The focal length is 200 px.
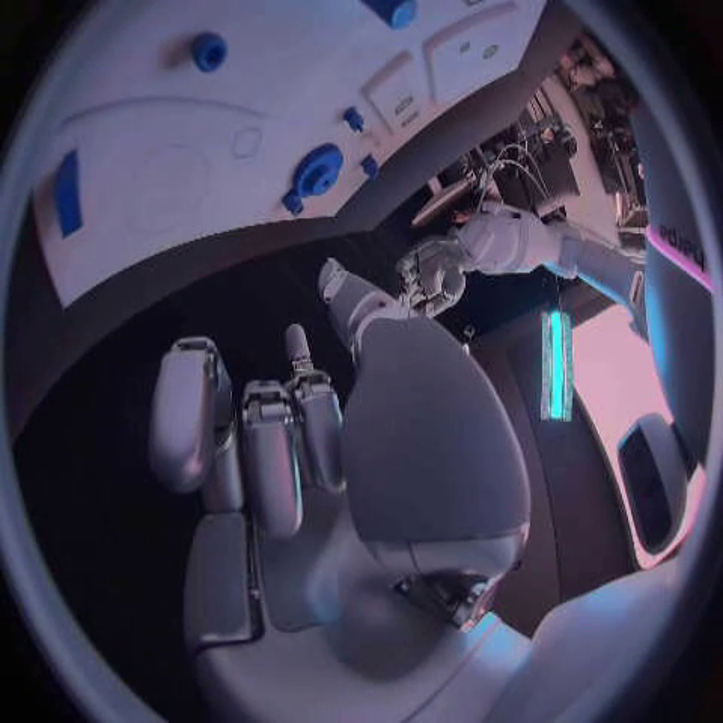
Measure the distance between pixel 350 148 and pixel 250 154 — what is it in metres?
0.132

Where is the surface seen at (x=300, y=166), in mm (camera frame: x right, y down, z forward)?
(-57, -161, 167)

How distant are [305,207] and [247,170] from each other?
140mm

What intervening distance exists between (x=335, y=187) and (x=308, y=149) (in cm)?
11.6

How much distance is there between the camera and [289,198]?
197mm

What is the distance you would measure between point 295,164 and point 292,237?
180 mm

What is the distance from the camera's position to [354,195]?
33.9 cm

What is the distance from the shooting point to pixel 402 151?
268 millimetres

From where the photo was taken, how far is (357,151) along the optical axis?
0.207 meters

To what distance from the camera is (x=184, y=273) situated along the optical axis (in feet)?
0.574

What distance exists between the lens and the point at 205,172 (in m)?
0.096

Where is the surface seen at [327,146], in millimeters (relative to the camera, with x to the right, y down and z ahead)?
(-29, -177, 162)

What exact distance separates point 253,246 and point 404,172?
13.48 inches

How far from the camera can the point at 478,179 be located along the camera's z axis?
3.598 ft

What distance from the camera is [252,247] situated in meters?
0.259

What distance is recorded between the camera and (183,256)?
154 mm

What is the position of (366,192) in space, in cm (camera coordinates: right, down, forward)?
(2.2, -27.9, 36.1)
